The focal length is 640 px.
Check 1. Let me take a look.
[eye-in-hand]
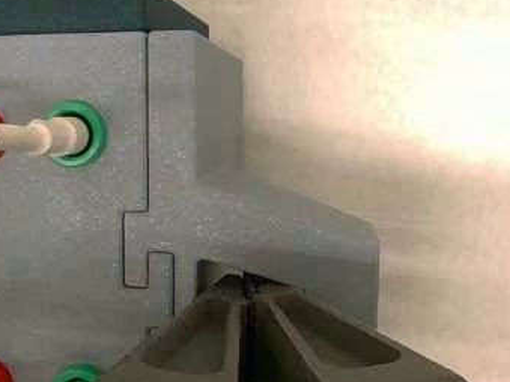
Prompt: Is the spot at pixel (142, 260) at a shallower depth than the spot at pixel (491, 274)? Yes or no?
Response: Yes.

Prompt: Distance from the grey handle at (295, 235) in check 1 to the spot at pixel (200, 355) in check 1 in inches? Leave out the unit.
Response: 2.1

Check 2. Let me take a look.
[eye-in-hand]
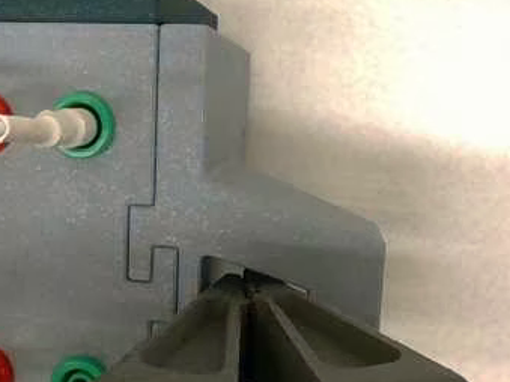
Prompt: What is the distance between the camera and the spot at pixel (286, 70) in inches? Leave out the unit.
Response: 8.3

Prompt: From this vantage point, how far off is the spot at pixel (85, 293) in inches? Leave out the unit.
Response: 6.0

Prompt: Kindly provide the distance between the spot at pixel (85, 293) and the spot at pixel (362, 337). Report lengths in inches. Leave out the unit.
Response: 3.0

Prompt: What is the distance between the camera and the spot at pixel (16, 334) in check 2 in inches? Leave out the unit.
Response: 6.1

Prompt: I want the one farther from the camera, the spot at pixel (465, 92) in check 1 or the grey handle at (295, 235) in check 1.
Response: spot at pixel (465, 92) in check 1

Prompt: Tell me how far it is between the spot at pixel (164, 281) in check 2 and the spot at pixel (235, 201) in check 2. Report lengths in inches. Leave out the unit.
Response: 1.0

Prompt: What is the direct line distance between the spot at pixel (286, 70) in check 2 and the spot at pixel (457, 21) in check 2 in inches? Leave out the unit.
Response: 2.2

